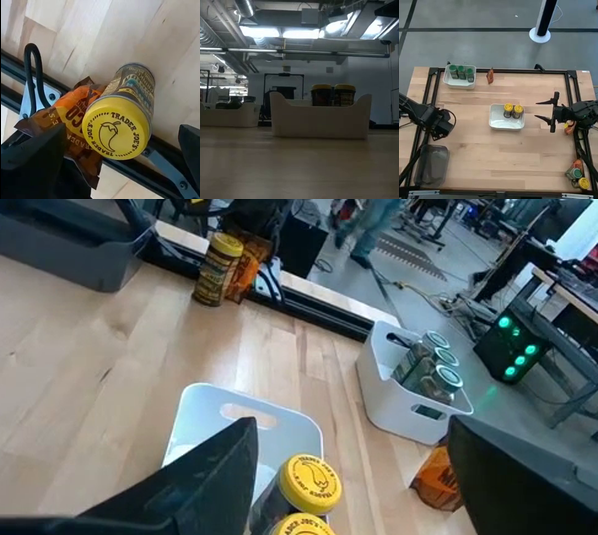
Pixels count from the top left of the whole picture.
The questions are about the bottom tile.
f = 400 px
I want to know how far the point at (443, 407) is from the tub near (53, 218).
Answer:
About 0.6 m.
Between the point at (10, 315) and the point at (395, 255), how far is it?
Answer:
About 4.9 m.
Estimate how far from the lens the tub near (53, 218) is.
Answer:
About 0.6 m.
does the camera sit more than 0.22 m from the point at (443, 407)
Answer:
Yes.
